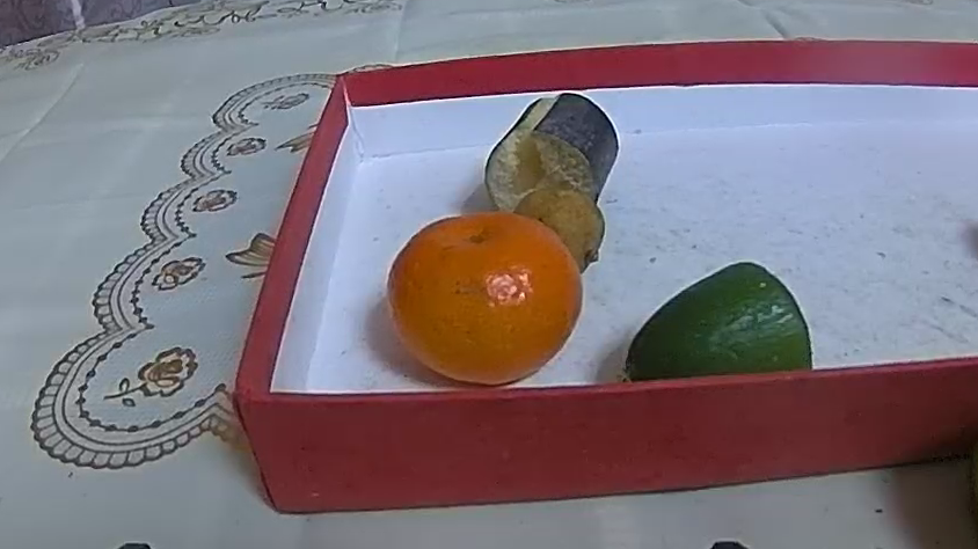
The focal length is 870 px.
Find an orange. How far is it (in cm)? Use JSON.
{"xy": [480, 292], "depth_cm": 18.8}
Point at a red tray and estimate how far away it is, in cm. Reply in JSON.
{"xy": [918, 140], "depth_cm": 29.0}
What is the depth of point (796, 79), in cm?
29.9
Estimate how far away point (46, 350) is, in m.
0.24
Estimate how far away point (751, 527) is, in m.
0.16
